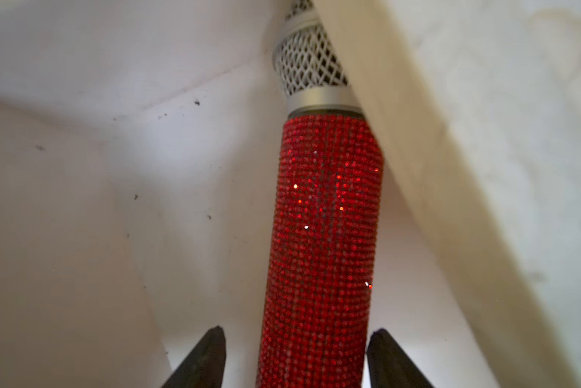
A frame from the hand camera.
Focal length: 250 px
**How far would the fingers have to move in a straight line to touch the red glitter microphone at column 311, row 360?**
1.6 cm

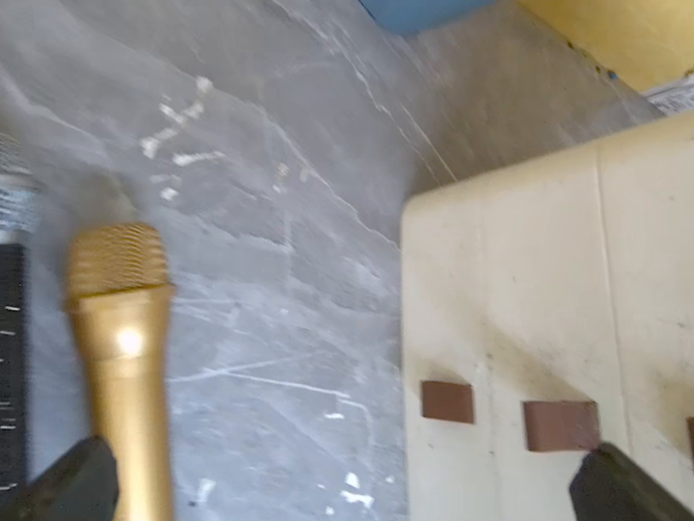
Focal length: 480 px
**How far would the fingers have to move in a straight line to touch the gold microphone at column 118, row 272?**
15.3 cm

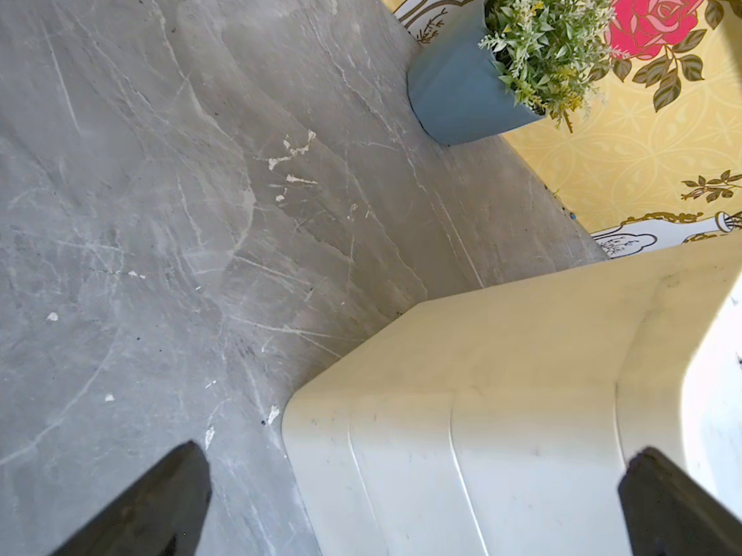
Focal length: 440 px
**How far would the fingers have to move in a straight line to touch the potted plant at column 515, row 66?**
36.0 cm

